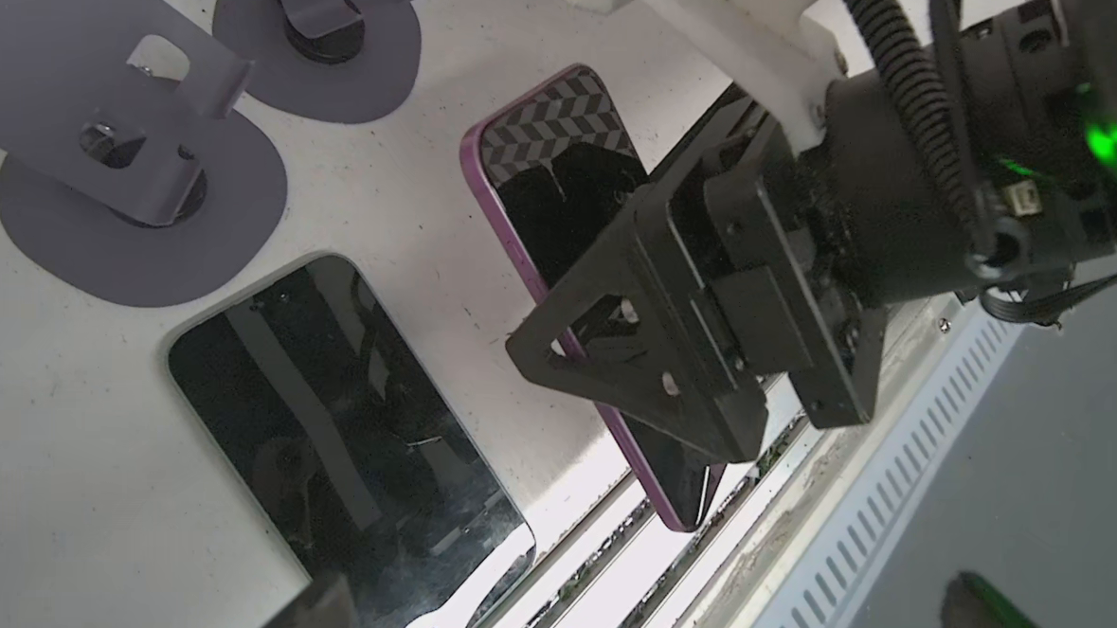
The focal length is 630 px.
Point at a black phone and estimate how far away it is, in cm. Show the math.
Location: (304, 382)
Edge pixels: (247, 297), (469, 627)
Size in the image = √((469 − 247)² + (627 − 297)²) = 398 px
Real size ≈ 14.8 cm
Distance from the camera = focal length × real size ÷ size in the image = 630 × 14.8 ÷ 398 = 23.4 cm
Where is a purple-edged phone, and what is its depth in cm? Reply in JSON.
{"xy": [550, 160], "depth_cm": 20.0}
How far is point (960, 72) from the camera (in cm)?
12.4
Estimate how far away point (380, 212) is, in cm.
28.3
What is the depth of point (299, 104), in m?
0.279
